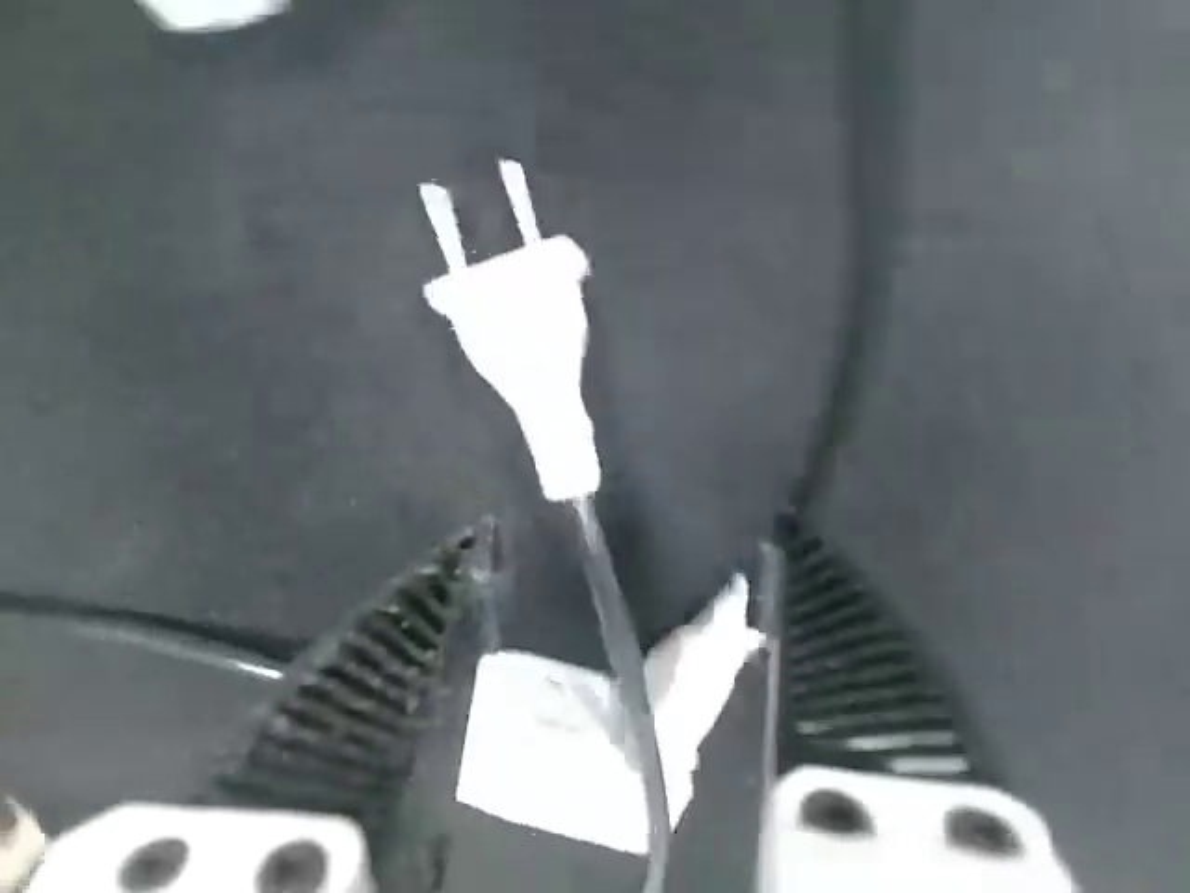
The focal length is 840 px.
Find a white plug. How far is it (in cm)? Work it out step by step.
Position in the image: (514, 311)
Opposite edges: (470, 361), (580, 294)
Span in pixels = √((580 − 470)² + (361 − 294)²) = 129 px
Real span ≈ 2.2 cm
Distance = focal length × real span / span in pixels = 840 × 2.2 / 129 = 14.3 cm
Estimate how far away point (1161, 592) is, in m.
0.175
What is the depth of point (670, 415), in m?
0.154
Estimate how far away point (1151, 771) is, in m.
0.200
